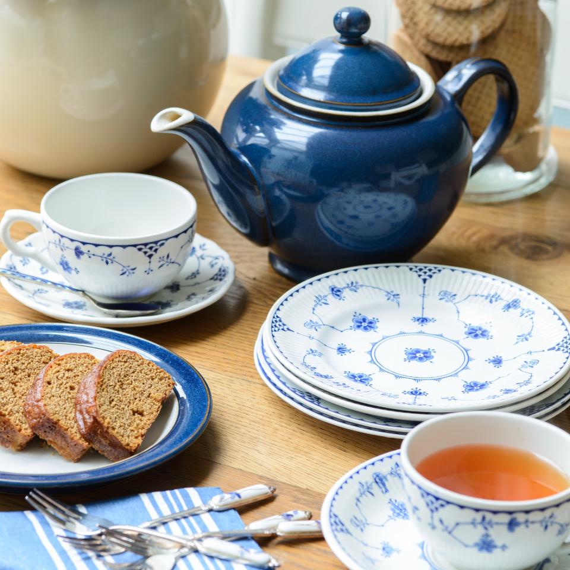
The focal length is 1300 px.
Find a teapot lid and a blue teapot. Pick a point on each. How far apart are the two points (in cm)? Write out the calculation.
Teapot lid: pixel (348, 73), depth ≈ 90.6 cm
Blue teapot: pixel (344, 150), depth ≈ 89.5 cm
Difference across the image ≈ 5.5 cm
Depth difference = 90.6 - 89.5 = 1.1 cm
Straight-line distance = √(difference across the image² + depth difference²) = √(5.5² + 1.1²) = 5.6 cm
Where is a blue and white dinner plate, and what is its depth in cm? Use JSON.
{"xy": [321, 402], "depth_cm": 80.5}
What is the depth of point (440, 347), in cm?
87.6
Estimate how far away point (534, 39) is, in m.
1.07
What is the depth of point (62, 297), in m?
0.94
